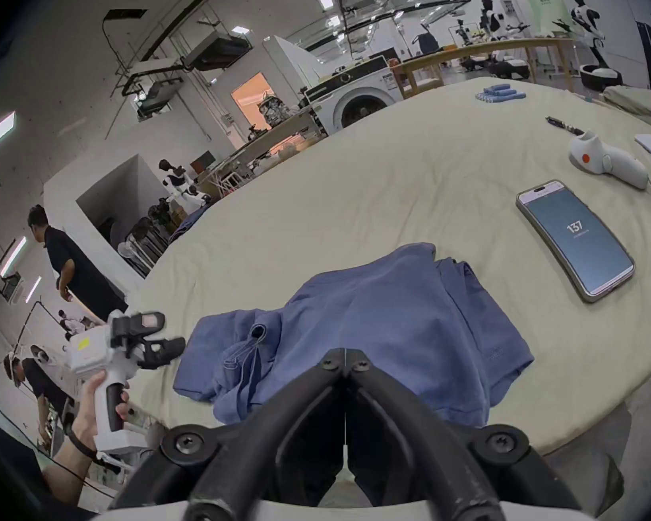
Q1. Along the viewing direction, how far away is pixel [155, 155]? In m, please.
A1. 4.167 meters

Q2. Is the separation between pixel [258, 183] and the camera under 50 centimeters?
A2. No

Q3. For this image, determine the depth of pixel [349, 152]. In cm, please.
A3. 62.8 centimeters

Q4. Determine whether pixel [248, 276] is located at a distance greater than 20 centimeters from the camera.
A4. Yes

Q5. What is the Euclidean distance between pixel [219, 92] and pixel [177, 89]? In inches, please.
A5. 52.0 inches

